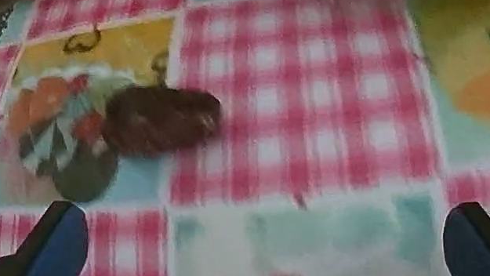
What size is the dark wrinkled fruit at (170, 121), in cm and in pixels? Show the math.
Real span ~ 5.3 cm
Edges: (105, 121), (219, 121)
Span in pixels = 219 - 105 = 114 px
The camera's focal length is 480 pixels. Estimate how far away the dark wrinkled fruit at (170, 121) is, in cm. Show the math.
Depth = focal length * real span / span in pixels = 480 * 5.3 / 114 = 22.3 cm
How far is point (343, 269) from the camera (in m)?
0.187
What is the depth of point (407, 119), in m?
0.211
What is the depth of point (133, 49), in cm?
27.5
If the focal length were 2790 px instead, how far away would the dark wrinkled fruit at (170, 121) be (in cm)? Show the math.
Depth = focal length * real span / span in pixels = 2790 * 5.3 / 114 = 129.7 cm
